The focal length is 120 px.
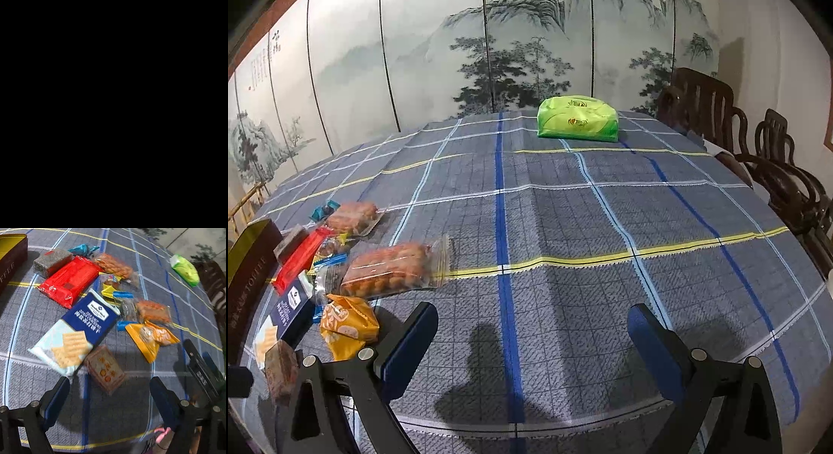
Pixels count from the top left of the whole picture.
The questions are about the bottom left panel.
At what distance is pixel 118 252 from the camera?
259mm

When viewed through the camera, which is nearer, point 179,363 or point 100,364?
point 100,364

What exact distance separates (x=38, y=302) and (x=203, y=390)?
0.898 ft

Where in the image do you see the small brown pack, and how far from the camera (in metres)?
(105, 369), 0.137 metres

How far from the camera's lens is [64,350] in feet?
0.421

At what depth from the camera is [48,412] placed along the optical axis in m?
0.062

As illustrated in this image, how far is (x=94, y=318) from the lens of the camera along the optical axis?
0.156m

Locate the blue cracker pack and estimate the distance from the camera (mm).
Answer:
[78,331], 142 mm

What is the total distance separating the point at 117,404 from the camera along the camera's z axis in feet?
0.503

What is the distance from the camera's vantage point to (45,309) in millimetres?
147

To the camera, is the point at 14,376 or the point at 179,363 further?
the point at 179,363

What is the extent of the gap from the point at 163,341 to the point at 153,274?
216 mm

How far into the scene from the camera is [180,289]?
0.345 metres

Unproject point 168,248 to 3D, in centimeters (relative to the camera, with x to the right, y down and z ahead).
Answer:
(56.9, -94.7, 89.2)

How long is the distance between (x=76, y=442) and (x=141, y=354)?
162 mm

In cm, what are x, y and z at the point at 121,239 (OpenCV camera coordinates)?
(2.9, -32.6, 29.8)

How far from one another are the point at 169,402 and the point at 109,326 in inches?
4.74

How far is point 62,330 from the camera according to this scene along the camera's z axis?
13.4 cm

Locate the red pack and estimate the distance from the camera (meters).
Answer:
(69, 279), 0.161 meters

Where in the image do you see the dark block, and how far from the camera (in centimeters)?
(52, 261), 14.3 centimeters

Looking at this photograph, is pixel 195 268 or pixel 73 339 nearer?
pixel 73 339
